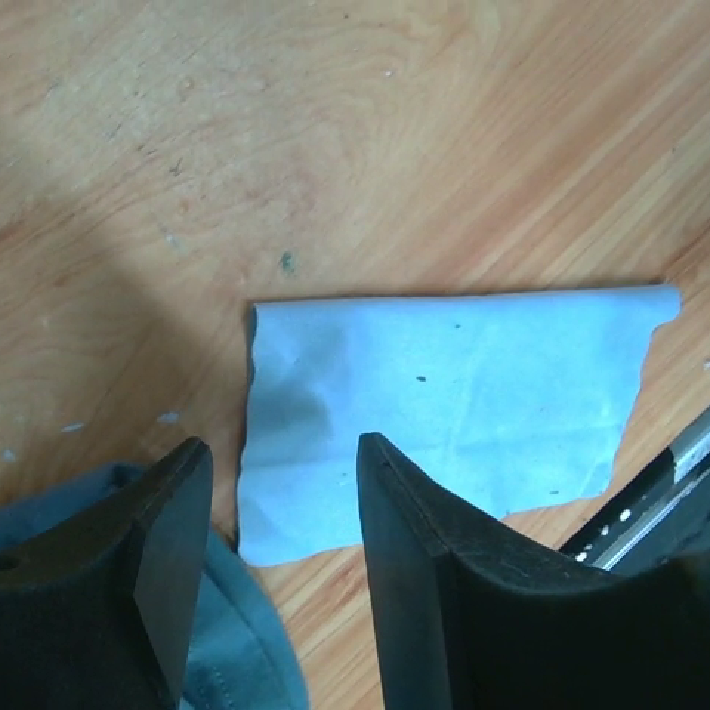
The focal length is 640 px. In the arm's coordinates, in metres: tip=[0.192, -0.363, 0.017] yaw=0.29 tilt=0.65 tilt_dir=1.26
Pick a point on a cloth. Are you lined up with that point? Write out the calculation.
Cloth: at (490, 377)
Where the gripper would land if lowered vertically: (266, 426)
Error right in the image ~ 0.066 m
Error up in the image ~ 0.004 m
Image right, in the arm's axes = (cos(yaw), sin(yaw)) = (cos(0.29), sin(0.29)) = (0.958, 0.286)
Image up, in the arm's axes = (-sin(yaw), cos(yaw)) = (-0.286, 0.958)
Move = error right * image right + error up * image up = 0.066 * (0.958, 0.286) + 0.004 * (-0.286, 0.958) = (0.062, 0.023) m
Goal = tip + move = (0.192, -0.363) + (0.062, 0.023) = (0.254, -0.340) m
Length of the move = sqrt(0.062**2 + 0.023**2) = 0.066 m
Lined up (within 0.02 m)? 0.066 >= 0.02, so no
